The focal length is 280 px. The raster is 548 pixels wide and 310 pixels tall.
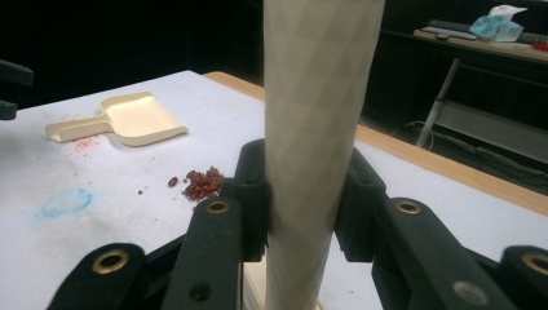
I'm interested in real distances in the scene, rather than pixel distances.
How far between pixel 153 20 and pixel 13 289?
125.8 cm

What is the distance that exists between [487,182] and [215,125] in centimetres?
46.3

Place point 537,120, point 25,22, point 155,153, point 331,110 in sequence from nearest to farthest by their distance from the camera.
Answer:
point 331,110 < point 155,153 < point 25,22 < point 537,120

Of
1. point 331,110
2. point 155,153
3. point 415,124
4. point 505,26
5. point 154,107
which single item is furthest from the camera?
point 415,124

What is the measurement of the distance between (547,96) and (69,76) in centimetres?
201.1

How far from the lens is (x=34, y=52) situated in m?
0.94

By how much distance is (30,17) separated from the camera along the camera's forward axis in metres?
0.90

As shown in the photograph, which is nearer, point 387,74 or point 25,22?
point 25,22

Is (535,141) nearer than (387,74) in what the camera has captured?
Yes

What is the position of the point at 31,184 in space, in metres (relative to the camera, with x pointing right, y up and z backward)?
(-0.299, -0.036, -0.344)

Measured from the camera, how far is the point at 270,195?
8.2cm

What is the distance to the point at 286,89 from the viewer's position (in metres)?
0.06

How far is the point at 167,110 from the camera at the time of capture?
1.751 ft

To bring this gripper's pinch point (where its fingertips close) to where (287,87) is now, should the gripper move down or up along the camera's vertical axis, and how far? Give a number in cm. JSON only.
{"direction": "up", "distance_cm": 2.1}

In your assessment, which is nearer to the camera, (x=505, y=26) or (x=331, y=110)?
(x=331, y=110)

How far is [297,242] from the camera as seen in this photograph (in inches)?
3.35

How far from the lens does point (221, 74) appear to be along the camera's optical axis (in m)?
0.78

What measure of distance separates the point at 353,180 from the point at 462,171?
49.5cm

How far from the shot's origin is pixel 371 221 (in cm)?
7.8

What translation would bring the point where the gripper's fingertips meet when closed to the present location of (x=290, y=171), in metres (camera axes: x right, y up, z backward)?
(-0.005, 0.002, 0.040)

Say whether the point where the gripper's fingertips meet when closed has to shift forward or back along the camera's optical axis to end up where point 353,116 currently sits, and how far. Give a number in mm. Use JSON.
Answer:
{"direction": "back", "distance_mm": 45}

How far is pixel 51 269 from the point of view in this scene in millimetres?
257

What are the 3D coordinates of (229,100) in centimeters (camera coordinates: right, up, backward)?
(-9.3, 11.5, -59.4)

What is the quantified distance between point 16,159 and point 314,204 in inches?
18.63

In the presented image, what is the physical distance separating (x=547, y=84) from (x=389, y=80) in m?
0.73

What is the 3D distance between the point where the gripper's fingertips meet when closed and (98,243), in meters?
0.27

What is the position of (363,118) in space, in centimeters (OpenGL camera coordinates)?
(65.0, 26.3, -202.1)
